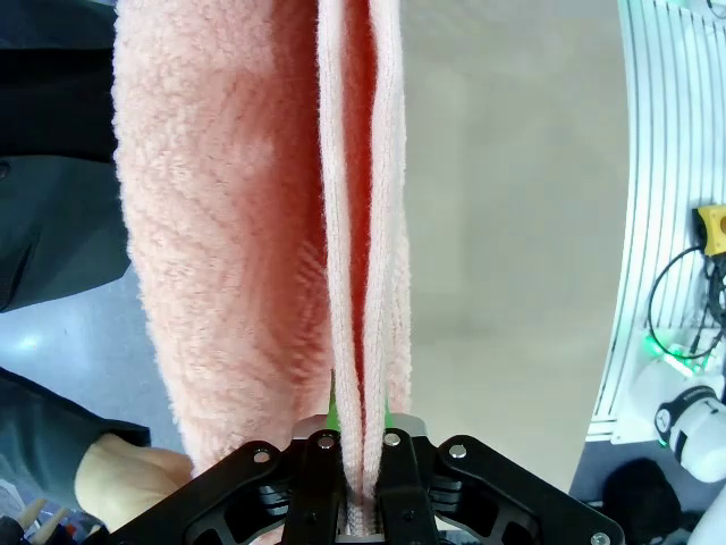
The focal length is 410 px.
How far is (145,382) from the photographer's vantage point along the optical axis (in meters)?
1.663

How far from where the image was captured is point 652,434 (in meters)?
0.616

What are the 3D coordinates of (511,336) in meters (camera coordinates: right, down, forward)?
(0.187, 0.072, 0.489)

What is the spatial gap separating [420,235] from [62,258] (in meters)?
0.418

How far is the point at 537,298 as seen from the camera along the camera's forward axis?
474 mm

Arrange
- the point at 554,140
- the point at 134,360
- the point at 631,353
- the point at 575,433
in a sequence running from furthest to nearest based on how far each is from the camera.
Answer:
the point at 134,360
the point at 631,353
the point at 575,433
the point at 554,140

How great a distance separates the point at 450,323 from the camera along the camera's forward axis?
1.621ft

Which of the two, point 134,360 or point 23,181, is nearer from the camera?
point 23,181

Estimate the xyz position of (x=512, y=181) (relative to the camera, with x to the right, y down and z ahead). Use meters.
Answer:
(0.174, -0.113, 0.444)

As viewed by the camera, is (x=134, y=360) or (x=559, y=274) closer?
(x=559, y=274)

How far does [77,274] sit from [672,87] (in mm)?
944

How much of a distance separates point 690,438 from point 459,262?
454 mm

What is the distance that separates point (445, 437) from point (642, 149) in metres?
0.552

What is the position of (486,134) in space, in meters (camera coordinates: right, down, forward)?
(0.142, -0.165, 0.435)

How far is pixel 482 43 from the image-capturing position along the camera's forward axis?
407 millimetres

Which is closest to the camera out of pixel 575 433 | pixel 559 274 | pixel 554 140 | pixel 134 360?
pixel 554 140

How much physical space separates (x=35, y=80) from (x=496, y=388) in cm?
62.4

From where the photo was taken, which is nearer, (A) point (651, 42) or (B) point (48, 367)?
(A) point (651, 42)

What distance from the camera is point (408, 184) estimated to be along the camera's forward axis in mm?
459

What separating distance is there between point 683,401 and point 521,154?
1.566ft

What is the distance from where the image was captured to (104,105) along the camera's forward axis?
13.75 inches

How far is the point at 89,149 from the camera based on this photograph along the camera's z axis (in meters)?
0.343

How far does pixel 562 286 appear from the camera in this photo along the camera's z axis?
46.6cm
